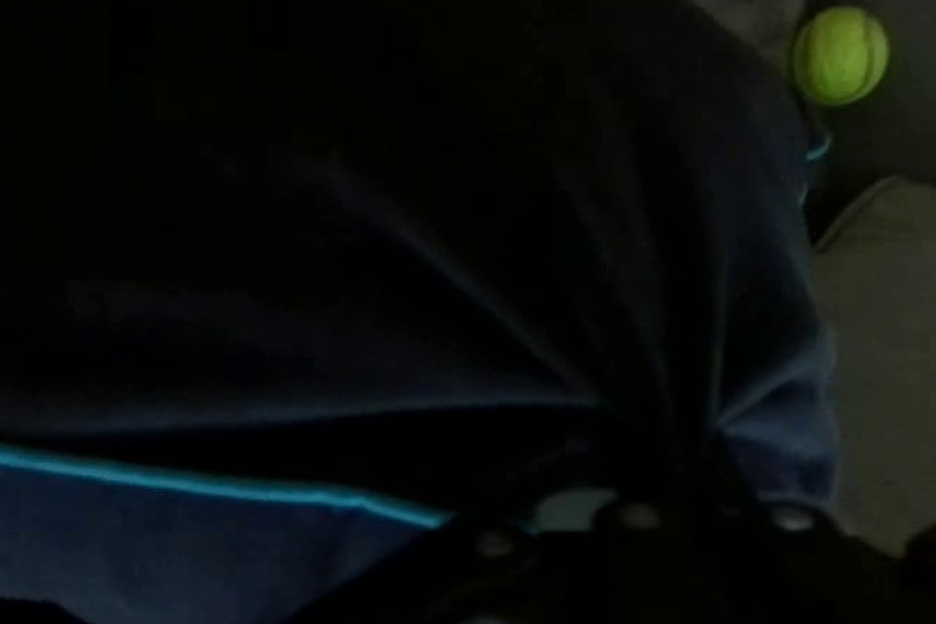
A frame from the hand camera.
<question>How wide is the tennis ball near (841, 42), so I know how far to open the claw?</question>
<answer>6.0 cm</answer>
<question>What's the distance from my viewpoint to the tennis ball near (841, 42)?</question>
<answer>68.4 cm</answer>
